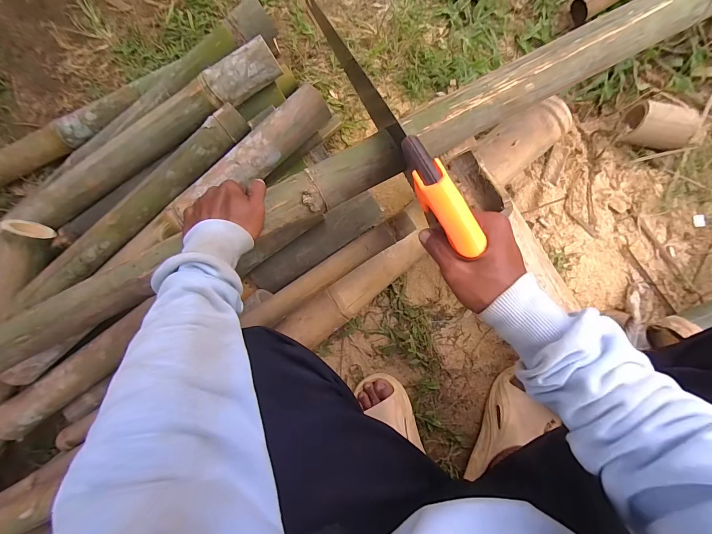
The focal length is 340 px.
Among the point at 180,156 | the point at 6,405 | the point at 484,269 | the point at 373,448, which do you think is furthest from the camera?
the point at 6,405

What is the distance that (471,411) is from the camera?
24.46 inches

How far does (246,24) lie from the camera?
57.9cm

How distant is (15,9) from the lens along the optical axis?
2.334ft

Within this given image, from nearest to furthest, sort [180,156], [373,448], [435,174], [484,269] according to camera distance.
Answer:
1. [484,269]
2. [435,174]
3. [373,448]
4. [180,156]

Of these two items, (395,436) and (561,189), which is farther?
(561,189)

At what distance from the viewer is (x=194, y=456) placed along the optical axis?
26.9 centimetres

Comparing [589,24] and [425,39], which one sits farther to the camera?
[425,39]

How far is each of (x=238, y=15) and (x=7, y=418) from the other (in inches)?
32.31

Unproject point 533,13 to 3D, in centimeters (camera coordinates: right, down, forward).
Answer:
(34.0, -48.5, 66.0)

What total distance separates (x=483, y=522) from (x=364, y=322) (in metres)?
0.39

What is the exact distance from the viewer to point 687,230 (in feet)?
1.98

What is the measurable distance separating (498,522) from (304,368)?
238 mm

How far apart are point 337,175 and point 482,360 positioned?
434 millimetres

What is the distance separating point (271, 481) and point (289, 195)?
0.31 meters

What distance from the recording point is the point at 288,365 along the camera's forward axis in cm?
37.1

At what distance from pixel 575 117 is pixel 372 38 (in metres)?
0.41

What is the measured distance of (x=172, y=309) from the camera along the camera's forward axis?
31.1 cm

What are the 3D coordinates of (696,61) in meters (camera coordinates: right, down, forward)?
(0.611, -0.368, 0.625)

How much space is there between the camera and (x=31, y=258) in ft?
1.73

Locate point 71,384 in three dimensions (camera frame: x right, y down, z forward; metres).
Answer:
(-0.490, 0.204, 0.566)

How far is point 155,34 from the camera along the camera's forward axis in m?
0.68

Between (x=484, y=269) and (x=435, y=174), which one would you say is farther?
(x=435, y=174)
